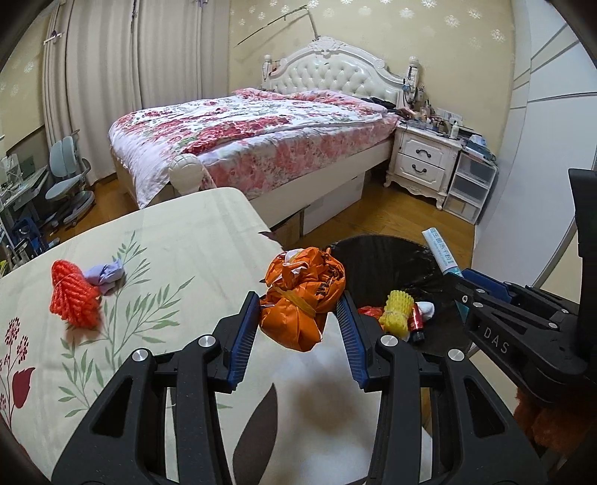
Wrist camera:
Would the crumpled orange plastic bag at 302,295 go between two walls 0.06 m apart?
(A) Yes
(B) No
(A) Yes
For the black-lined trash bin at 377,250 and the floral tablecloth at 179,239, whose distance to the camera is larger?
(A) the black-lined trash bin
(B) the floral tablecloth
(A) the black-lined trash bin
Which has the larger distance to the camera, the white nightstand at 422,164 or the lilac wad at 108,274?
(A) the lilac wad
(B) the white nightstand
(B) the white nightstand
